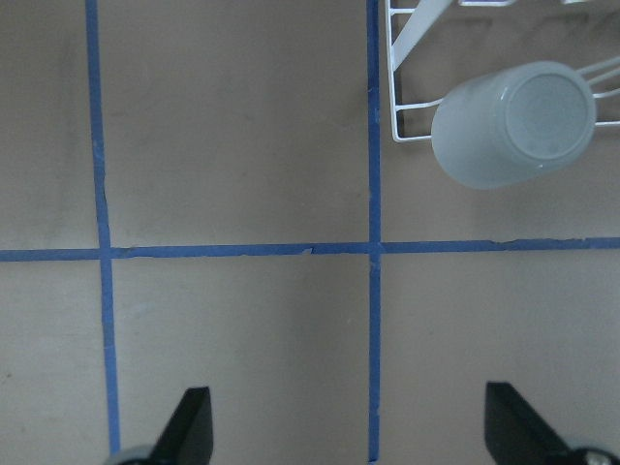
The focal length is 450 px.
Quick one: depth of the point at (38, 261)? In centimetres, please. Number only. 39.6
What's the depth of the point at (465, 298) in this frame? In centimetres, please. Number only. 40.1
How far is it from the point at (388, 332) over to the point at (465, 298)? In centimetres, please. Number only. 7.4
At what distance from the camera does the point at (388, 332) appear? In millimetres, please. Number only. 405
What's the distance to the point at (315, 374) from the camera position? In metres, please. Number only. 0.409
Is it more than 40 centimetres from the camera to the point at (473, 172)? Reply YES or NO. NO.
